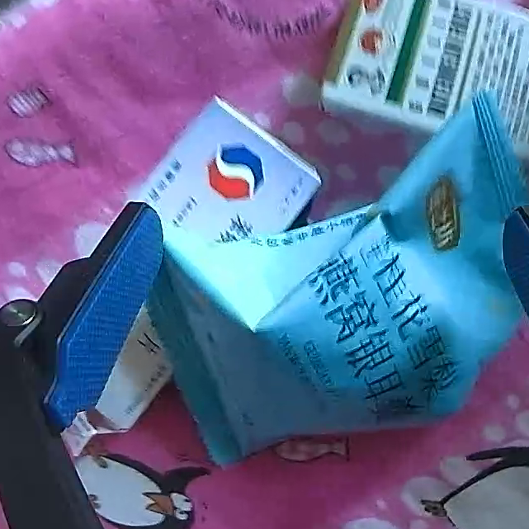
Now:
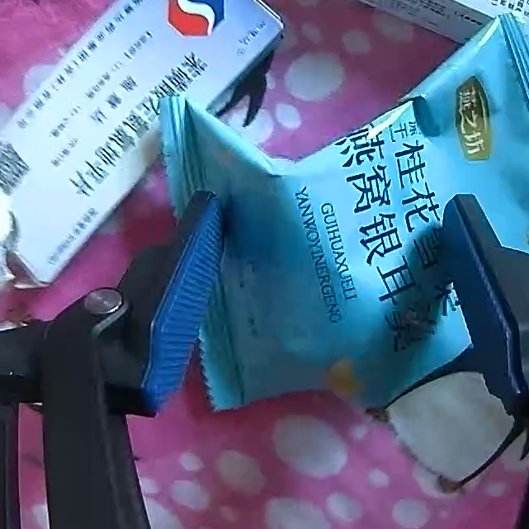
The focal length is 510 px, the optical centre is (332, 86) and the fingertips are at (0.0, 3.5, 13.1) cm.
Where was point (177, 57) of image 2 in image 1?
[224, 221]
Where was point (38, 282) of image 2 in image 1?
[117, 429]
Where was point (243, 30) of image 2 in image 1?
[284, 190]
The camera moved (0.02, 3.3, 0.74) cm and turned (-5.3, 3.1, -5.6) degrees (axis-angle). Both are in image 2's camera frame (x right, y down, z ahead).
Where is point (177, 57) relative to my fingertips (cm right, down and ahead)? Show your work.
In image 1: (224, 221)
Lens distortion: small
With the camera's turn undone = (224, 221) rotated by (5.3, -3.1, 5.6) degrees = (187, 161)
Disparity in y = 161 - 57 = 104 px
Pixels from centre = 161 - 86 = 75 px
Depth = (focal length * move down - pixels from centre * move ahead) / disparity = (510 * 3.3 - 75 * 0.74) / 104 = (1683 - 55.5) / 104 = 1627.5 / 104 = 15.6 cm
Right of the camera ~ -4.9 cm
Down from the camera ~ -0.9 cm
From the fingertips = (right, down, depth) - fingertips = (-4.9, -0.9, 15.6) - (0.0, 3.5, 13.1) = (-4.9, -4.4, 2.5) cm
Between the fingers? no
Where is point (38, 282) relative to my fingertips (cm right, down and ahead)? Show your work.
In image 1: (117, 429)
Lens distortion: too large to triangulate
Depth ~ 12.5 cm
Right of the camera ~ -8.8 cm
Down from the camera ~ 5.8 cm
From the fingertips = (right, down, depth) - fingertips = (-8.8, 5.8, 12.5) - (0.0, 3.5, 13.1) = (-8.8, 2.3, -0.6) cm
Between the fingers? no
